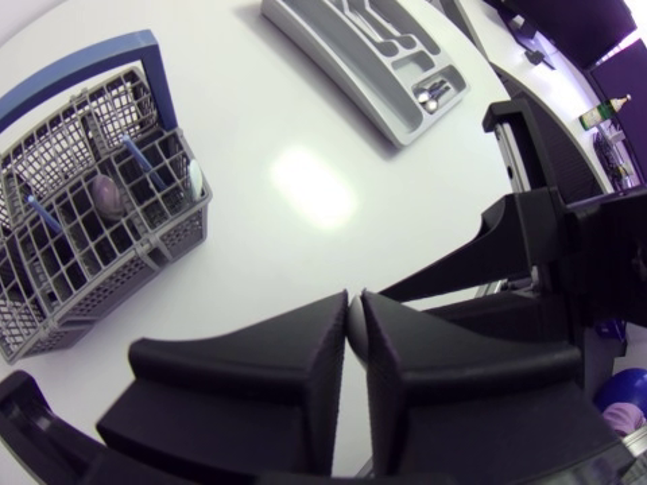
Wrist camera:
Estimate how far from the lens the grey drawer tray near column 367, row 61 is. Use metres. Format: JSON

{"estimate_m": 0.417}

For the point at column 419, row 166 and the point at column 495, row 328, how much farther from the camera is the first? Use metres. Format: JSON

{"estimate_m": 0.334}

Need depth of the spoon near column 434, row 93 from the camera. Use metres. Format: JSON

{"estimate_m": 0.482}

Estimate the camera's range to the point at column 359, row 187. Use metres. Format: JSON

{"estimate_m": 0.386}

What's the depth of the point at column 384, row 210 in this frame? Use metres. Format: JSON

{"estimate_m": 0.392}

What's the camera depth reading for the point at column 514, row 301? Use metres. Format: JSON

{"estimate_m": 0.103}

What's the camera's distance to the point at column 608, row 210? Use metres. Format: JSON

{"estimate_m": 0.075}

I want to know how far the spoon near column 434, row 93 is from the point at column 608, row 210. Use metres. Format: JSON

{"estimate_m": 0.493}

